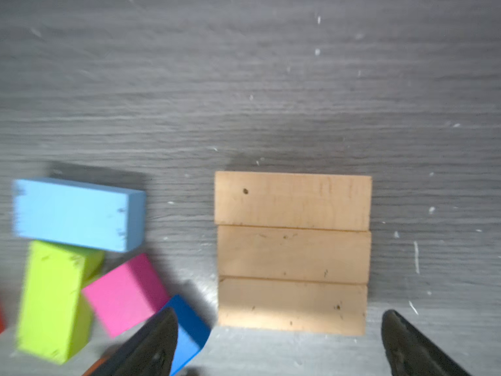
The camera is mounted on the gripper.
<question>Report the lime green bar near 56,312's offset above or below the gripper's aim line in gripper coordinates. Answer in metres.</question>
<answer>down: 0.022 metres</answer>
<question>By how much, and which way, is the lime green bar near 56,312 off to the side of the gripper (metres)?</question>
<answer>left: 0.124 metres</answer>
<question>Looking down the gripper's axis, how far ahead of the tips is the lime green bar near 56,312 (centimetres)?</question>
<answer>2.1 centimetres</answer>
